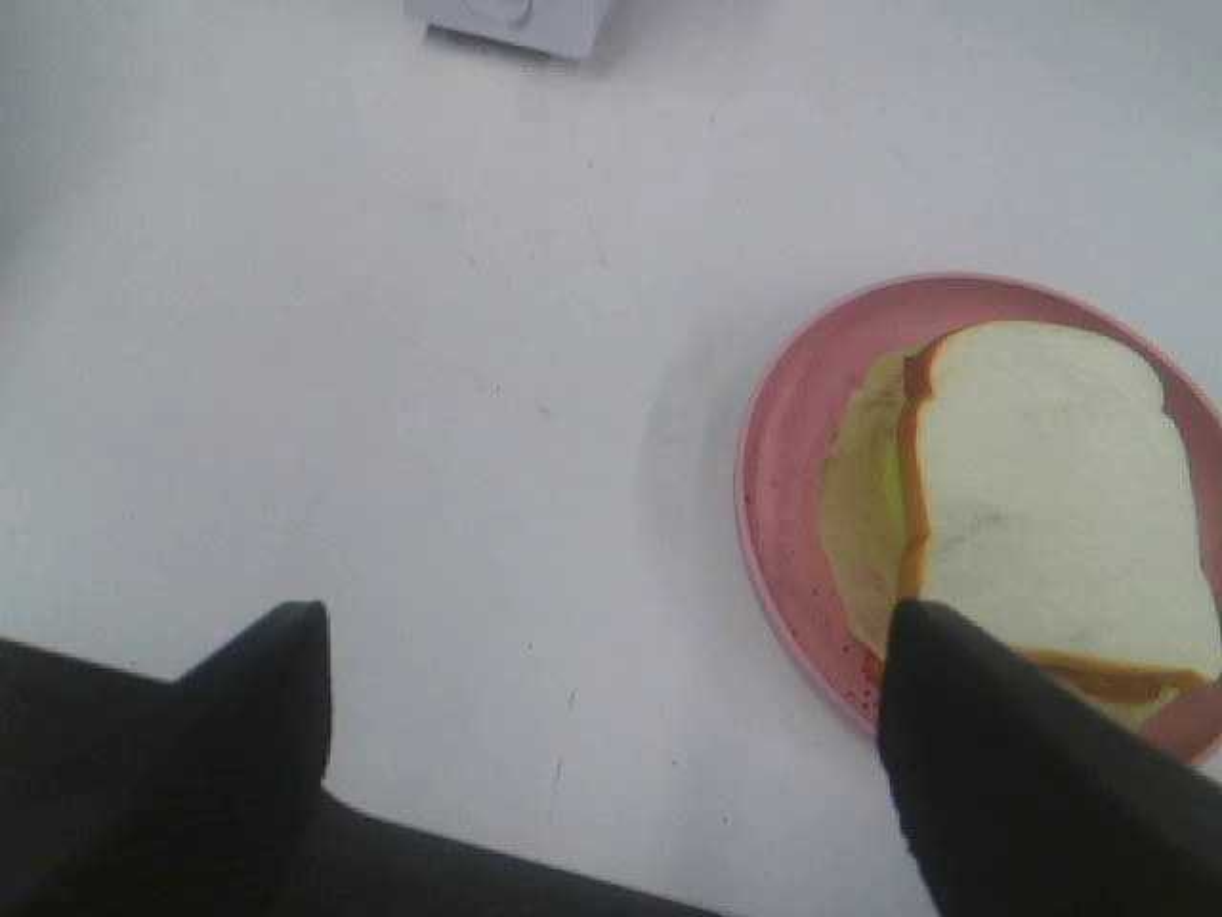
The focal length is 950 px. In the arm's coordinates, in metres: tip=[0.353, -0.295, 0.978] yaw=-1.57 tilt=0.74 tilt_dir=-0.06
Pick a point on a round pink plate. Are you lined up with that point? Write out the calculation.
Round pink plate: at (816, 371)
Where the gripper would land if lowered straight down: (553, 753)
Error right in the picture ≈ 0.108 m
Error up in the picture ≈ 0.151 m
Picture right, in the arm's axes = (cos(yaw), sin(yaw)) = (cos(-1.57), sin(-1.57)) = (0.001, -1.000)
Picture up, in the arm's axes = (-sin(yaw), cos(yaw)) = (1.000, 0.001)
Move = error right × picture right + error up × picture up = 0.108 × (0.001, -1.000) + 0.151 × (1.000, 0.001) = (0.151, -0.108) m
Target = tip + move = (0.353, -0.295) + (0.151, -0.108) = (0.504, -0.403) m
Distance to move = √(0.151² + (-0.108)²) = 0.186 m
Lined up (within 0.02 m)? 0.186 ≥ 0.02, so no
